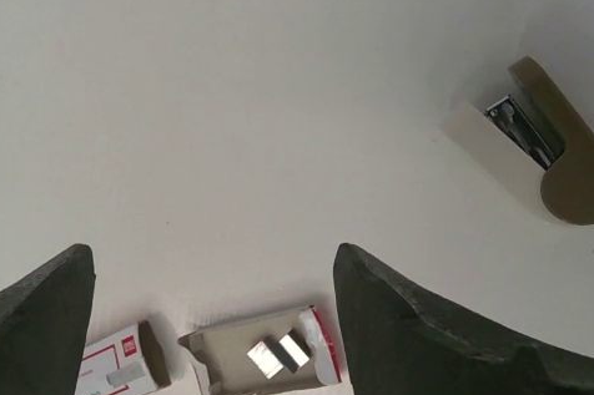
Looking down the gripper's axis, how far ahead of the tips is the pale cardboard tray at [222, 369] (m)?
0.025
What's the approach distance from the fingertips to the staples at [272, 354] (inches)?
1.0
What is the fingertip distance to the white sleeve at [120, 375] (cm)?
17.8
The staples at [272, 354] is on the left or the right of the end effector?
right
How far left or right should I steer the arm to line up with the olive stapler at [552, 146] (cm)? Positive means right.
+12.8
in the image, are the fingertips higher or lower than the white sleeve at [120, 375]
higher
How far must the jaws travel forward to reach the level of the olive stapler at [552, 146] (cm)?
5.9
